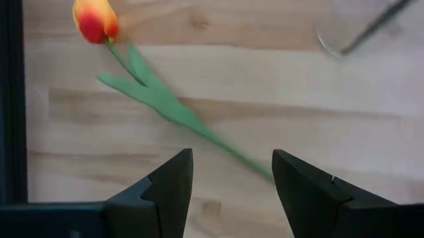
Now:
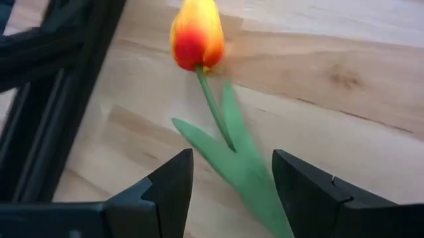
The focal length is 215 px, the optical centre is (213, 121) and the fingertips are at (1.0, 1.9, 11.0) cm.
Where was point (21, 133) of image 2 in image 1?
out of view
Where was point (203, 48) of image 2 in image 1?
[102, 24]
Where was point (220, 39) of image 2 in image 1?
[112, 14]
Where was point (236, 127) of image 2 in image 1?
[143, 72]
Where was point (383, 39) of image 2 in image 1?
out of view
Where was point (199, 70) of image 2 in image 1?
[107, 41]
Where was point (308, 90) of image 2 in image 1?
[181, 35]
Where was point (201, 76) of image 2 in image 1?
[110, 45]
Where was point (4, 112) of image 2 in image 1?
out of view
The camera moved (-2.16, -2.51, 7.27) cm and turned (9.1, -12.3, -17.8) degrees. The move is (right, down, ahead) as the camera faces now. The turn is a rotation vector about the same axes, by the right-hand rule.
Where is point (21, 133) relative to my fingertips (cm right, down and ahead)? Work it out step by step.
In image 1: out of view, so can't triangulate
Depth by eye ≈ 20.3 cm
Right of the camera ≈ -18.4 cm
Down from the camera ≈ 1.2 cm
From the fingertips = (right, down, depth) - fingertips = (-18.4, 1.2, 20.3) - (1.0, 1.9, 11.0) = (-19.4, -0.7, 9.3) cm
Between the fingers? no
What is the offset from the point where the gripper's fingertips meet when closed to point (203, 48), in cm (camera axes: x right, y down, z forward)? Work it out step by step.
In image 1: (102, 24)
Lens distortion: small
Corrected for the turn = (102, 24) rotated by (-9.1, 12.3, 17.8) degrees = (184, 49)
Disparity in x = 184 - 203 = -19 px
Pixels from centre = 184 - 213 = -29 px
Depth = (focal length * move right - pixels from centre * move ahead) / disparity = (215 * (-2.16) - (-29) * 7.27) / (-19) = (-464.4 - (-210.83)) / (-19) = -253.57 / (-19) = 13.3 cm
Right of the camera = (x - centre x) * depth / focal length = (203 - 213) * 13.3 / 215 = -0.6 cm
Down from the camera = (y - centre y) * depth / focal length = (48 - 121) * 13.3 / 215 = -4.5 cm
From the fingertips = (right, down, depth) - fingertips = (-0.6, -4.5, 13.3) - (1.0, 1.9, 11.0) = (-1.6, -6.4, 2.3) cm
Between the fingers? no
